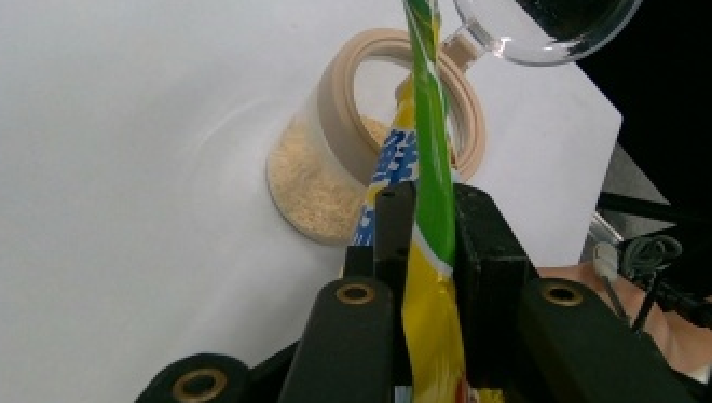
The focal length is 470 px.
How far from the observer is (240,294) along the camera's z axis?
23.7 centimetres

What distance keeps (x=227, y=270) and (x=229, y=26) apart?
14.8 centimetres

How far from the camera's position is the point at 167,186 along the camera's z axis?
23.9 centimetres

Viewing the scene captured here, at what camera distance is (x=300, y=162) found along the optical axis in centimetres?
24.1

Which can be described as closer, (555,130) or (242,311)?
(242,311)

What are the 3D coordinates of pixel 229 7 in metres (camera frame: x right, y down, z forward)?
(-0.076, -0.118, 0.292)

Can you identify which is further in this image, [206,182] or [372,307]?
[206,182]

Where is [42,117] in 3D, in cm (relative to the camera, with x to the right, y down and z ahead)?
(-14.4, -3.9, 22.4)

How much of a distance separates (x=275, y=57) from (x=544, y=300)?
26.0 cm

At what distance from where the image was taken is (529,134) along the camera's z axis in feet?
1.266

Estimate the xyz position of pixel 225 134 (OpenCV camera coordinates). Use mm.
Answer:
(-71, -37, 263)

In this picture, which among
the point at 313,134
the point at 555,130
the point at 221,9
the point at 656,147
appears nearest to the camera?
the point at 313,134

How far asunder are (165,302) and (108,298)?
23 mm

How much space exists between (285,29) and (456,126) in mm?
144

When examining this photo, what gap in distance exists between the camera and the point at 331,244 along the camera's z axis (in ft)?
0.878

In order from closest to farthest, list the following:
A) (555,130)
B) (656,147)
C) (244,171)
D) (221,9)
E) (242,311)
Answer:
1. (242,311)
2. (244,171)
3. (221,9)
4. (555,130)
5. (656,147)

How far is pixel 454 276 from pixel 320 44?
26.2 centimetres

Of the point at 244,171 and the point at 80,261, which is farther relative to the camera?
the point at 244,171

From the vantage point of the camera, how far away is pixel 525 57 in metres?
0.213

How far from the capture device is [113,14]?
25.7 centimetres

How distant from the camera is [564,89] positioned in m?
0.429

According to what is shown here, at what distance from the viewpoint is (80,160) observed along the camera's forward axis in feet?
0.740

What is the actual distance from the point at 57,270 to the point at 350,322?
188 millimetres
